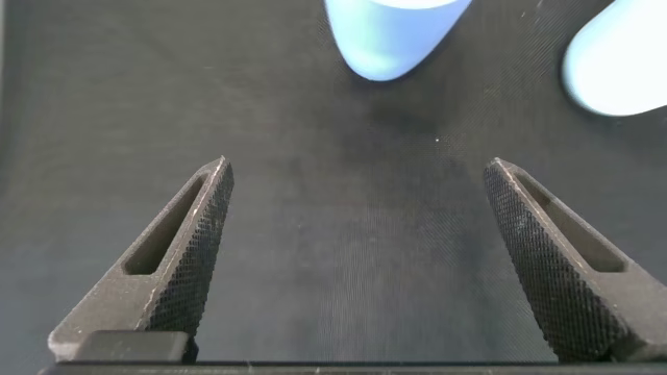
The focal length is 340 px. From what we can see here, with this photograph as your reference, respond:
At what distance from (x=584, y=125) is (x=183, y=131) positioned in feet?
0.889

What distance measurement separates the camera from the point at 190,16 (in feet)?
0.798

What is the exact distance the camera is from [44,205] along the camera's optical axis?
9.00 inches

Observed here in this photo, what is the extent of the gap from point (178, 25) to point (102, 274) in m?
0.181

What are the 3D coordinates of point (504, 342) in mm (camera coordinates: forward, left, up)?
(206, -110, -96)

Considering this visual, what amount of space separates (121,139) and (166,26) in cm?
8.8

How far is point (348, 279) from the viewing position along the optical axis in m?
0.215

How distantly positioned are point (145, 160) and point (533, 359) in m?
0.281

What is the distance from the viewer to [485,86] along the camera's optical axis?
228 millimetres

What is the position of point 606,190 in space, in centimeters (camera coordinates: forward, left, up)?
(21.7, -18.2, -0.3)

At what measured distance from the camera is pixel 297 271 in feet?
0.710

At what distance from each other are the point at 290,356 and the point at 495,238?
0.150 meters

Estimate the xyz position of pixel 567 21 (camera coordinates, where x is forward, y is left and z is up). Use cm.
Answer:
(23.2, -16.7, 11.5)

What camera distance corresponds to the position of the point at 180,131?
23.2 cm

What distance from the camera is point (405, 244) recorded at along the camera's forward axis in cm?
21.6

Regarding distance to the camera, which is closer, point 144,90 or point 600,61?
point 600,61

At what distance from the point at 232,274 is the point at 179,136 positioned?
0.331 ft

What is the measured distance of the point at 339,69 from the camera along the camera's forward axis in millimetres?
234

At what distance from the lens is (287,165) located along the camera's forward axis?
226mm

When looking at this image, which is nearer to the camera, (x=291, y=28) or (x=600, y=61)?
(x=600, y=61)
